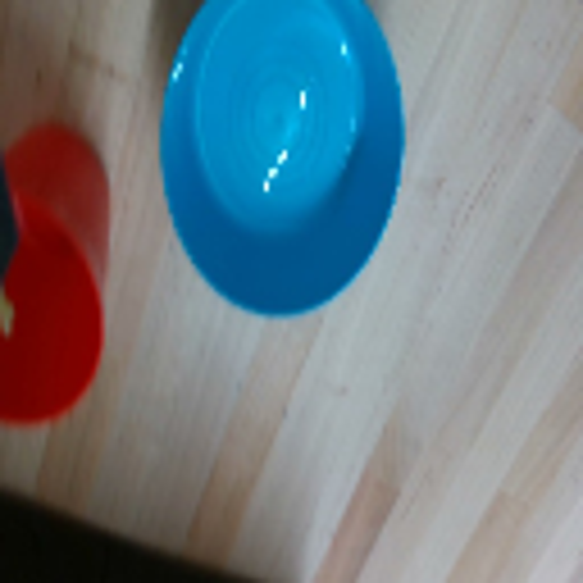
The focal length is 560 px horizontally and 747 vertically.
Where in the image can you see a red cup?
(52, 284)

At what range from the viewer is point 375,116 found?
353mm

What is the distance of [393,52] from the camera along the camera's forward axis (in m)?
0.35

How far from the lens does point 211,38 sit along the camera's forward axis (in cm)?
34.5

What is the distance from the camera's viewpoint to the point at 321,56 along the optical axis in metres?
0.35

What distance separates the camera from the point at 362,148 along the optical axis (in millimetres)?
365

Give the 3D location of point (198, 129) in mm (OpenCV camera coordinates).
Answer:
(-60, -77, 360)

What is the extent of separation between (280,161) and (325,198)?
0.04 m

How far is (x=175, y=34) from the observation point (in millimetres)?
348

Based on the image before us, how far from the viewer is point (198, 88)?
352 mm

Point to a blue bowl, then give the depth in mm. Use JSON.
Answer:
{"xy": [280, 157], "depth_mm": 369}

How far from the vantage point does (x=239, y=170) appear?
14.53 inches

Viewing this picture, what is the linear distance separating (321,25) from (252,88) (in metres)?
0.05

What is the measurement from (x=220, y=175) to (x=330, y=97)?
0.08 metres

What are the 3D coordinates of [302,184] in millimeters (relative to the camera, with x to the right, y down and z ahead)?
(7, -53, 374)
